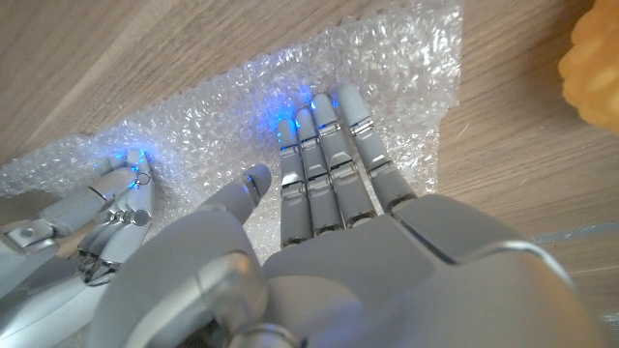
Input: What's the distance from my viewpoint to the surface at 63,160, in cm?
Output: 21.9 cm or so.
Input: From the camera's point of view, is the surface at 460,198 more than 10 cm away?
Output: yes
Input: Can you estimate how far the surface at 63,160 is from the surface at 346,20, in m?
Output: About 0.294 m, straight-line.
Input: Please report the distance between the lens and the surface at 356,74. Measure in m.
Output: 0.144 m from the camera.
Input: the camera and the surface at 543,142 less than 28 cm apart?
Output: yes
